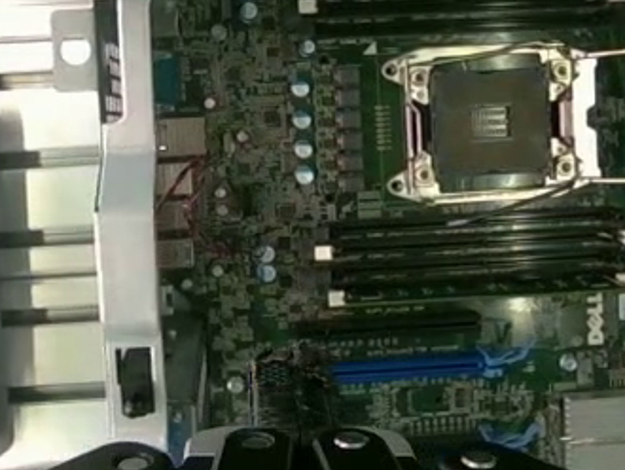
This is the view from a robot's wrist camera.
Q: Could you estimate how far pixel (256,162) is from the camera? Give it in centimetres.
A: Somewhere near 35.5 centimetres.
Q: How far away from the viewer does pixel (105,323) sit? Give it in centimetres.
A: Pixel (105,323) sits about 20.9 centimetres away.
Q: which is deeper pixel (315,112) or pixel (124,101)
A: Pixel (315,112) lies farther out.
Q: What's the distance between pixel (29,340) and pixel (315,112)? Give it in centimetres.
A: approx 18.4 centimetres
